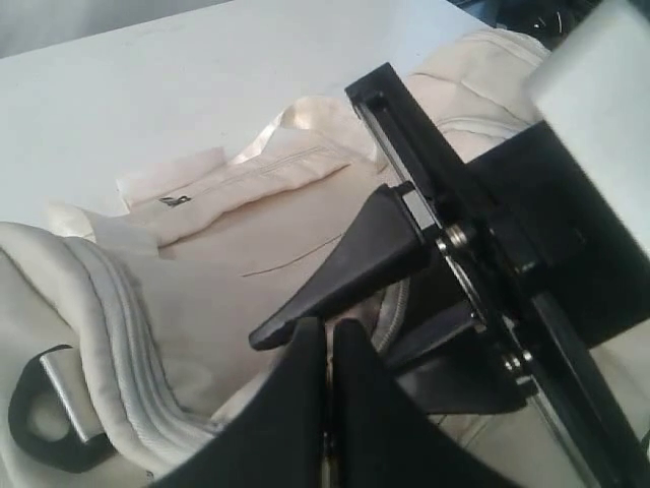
Q1. Please tell me whether the point at (x=31, y=399) or the point at (x=312, y=49) is farther from the camera.
A1. the point at (x=312, y=49)

Q2. The point at (x=509, y=110) is it farther from camera than the white table seen at (x=152, y=92)? Answer yes or no.
A2. no

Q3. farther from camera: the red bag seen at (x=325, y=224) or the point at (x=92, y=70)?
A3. not in the image

Q4. please estimate depth for the cream duffel bag seen at (x=245, y=245)
A4. 39.0 cm

